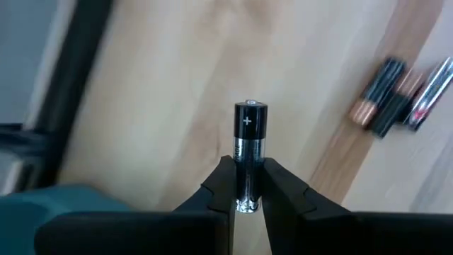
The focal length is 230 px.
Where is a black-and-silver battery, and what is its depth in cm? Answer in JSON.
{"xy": [250, 110], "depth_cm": 9.2}
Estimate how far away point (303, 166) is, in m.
0.17
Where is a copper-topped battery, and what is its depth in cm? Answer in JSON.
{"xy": [365, 107], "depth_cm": 15.8}
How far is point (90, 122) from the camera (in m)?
0.20
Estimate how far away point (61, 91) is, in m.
0.18
